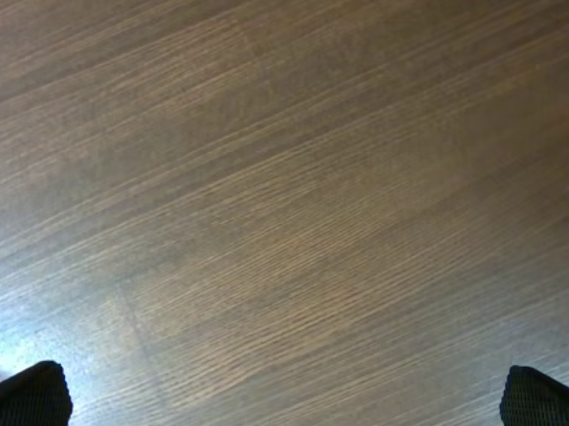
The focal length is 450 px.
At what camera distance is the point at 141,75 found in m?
0.344

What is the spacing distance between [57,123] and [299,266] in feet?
0.703

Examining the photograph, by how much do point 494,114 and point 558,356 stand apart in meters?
0.178

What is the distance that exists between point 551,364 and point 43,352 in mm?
367

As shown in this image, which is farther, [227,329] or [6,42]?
[6,42]

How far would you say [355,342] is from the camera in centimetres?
31.8

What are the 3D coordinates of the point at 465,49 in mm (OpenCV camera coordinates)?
(134, -121, 331)

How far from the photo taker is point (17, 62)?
0.350 meters

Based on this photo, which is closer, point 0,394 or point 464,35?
point 0,394

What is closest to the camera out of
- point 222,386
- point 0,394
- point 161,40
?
point 0,394

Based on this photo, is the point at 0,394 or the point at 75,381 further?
the point at 75,381

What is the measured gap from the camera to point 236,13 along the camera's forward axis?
343 mm

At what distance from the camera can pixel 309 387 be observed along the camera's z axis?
0.317m

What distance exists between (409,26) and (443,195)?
128 mm

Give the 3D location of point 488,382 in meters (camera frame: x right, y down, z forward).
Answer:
(0.143, 0.119, 0.310)

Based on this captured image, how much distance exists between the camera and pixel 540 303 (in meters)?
0.313

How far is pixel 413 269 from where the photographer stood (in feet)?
1.049

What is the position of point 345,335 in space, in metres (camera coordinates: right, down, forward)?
(0.044, 0.088, 0.319)

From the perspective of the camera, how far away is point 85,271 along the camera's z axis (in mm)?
334

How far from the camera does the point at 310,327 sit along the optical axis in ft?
1.052

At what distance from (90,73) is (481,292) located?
333 millimetres

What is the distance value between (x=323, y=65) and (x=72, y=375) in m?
0.295

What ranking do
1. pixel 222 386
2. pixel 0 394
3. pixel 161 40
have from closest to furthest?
pixel 0 394 < pixel 222 386 < pixel 161 40
